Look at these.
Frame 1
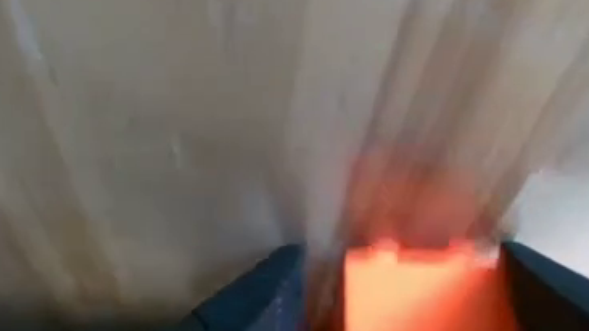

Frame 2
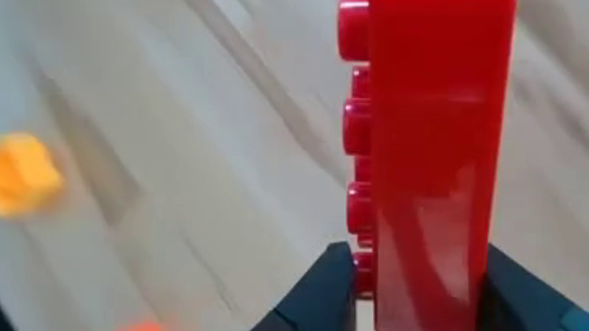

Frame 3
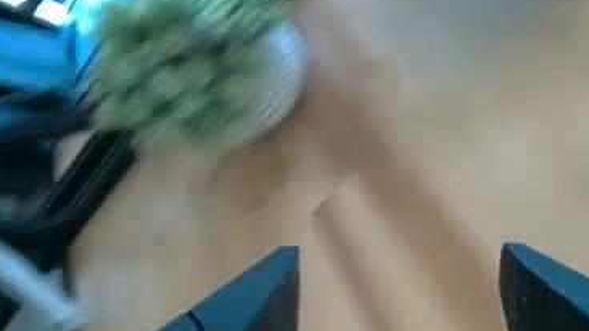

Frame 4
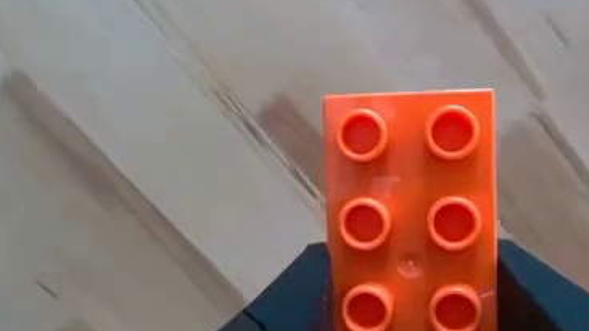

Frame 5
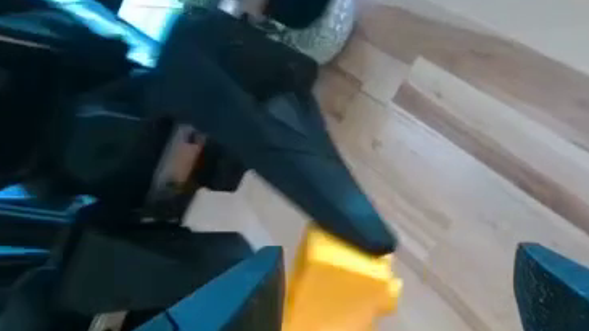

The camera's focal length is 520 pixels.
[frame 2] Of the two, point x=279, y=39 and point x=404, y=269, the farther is point x=279, y=39.
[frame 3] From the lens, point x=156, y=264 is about 0.494 meters away.
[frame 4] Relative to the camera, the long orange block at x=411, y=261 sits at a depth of 0.094 meters.
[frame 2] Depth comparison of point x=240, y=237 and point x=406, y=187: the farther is point x=240, y=237.
